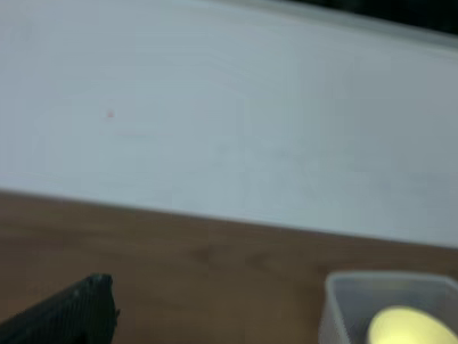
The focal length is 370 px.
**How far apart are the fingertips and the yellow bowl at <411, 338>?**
43.7 cm

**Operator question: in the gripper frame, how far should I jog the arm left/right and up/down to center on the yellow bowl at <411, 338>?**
right: 15.9 cm; down: 32.8 cm

